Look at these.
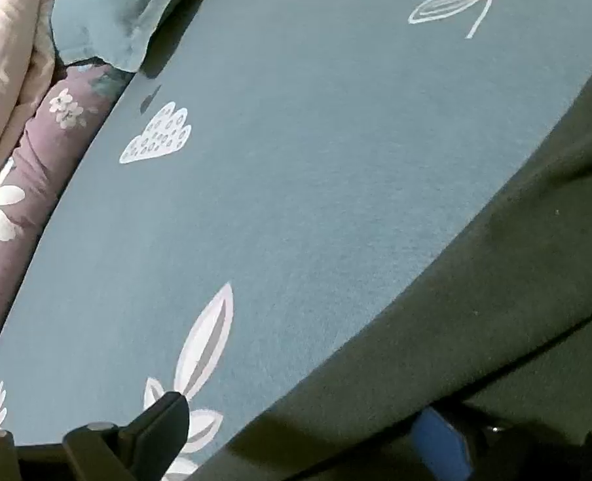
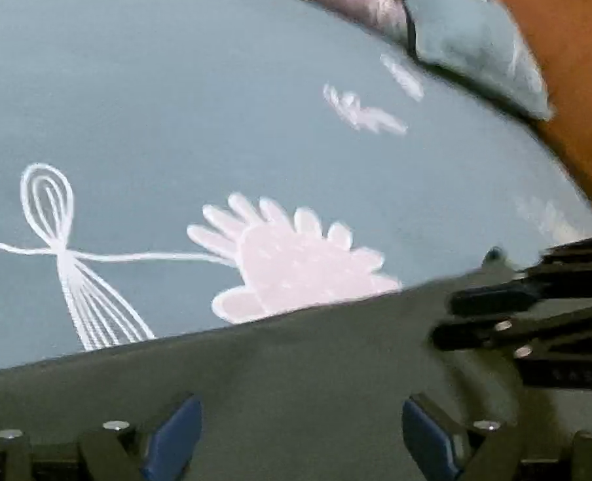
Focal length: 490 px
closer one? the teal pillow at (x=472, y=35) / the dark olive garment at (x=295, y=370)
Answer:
the dark olive garment
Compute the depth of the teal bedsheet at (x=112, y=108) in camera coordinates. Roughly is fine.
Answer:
306 millimeters
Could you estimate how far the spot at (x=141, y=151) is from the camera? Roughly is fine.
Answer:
287 millimeters
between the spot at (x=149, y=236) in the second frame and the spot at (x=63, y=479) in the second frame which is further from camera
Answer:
the spot at (x=149, y=236) in the second frame
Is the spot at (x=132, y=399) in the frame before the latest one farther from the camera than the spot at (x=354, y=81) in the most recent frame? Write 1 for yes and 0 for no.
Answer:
0
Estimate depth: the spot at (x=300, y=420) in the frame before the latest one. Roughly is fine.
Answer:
150 millimeters
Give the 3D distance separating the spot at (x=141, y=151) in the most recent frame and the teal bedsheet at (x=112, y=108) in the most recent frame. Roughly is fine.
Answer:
49 millimeters
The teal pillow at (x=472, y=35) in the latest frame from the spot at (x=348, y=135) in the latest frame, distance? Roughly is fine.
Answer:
642 millimeters
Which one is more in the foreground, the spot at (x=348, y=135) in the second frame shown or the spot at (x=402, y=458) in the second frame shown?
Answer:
the spot at (x=402, y=458) in the second frame shown
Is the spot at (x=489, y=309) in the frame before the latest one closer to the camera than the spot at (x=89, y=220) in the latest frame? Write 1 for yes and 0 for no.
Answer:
1
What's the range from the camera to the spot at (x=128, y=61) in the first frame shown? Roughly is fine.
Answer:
557 millimeters
